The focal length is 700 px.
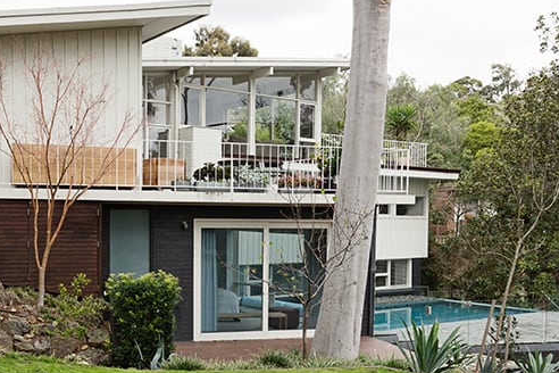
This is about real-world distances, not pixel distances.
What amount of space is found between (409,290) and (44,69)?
14.6m

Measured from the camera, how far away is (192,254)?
13.0 meters

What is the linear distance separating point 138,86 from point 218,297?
4.32 m

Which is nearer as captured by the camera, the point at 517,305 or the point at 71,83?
the point at 71,83

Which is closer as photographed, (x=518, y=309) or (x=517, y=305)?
(x=518, y=309)

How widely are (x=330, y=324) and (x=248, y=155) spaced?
17.0 ft

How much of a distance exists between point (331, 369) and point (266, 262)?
194 inches

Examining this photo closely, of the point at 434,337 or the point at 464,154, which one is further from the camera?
the point at 464,154

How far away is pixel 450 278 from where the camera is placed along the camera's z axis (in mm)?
23774

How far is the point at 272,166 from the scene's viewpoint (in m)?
14.1

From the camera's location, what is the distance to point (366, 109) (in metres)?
10.8

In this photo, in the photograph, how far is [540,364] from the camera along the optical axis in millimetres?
9673

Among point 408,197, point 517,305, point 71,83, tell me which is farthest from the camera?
point 517,305

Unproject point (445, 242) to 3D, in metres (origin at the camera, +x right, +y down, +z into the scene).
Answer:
(5.53, 1.92, 24.19)

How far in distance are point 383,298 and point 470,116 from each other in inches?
726

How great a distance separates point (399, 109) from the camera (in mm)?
22228

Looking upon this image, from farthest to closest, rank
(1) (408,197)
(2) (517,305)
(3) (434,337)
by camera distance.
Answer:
(2) (517,305), (1) (408,197), (3) (434,337)

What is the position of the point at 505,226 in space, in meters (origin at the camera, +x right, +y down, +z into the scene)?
(6.82, 1.27, 22.26)

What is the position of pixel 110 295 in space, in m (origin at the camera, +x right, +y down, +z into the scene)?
(-2.61, 1.67, 10.55)

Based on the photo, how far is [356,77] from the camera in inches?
431

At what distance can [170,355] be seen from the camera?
9.77m

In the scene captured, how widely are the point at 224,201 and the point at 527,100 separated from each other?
11.7 meters

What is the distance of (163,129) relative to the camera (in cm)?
1500
